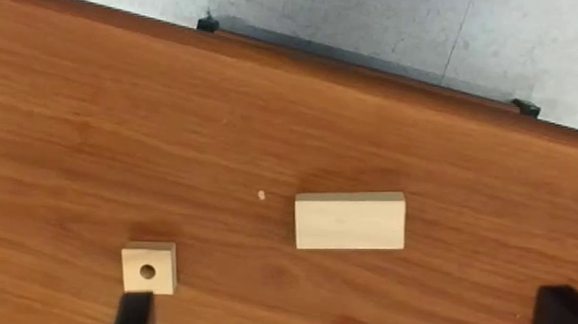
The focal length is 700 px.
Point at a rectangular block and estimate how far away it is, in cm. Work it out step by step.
Pixel: (344, 220)
Endpoints: (295, 222), (404, 220)
Size in pixels = √((404 − 295)² + (222 − 220)²) = 109 px
True size ≈ 5.8 cm
Depth = focal length × true size ÷ size in pixels = 700 × 5.8 ÷ 109 = 37.2 cm
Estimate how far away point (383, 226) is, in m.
0.374
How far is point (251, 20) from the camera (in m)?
1.104
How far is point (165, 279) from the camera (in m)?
0.413
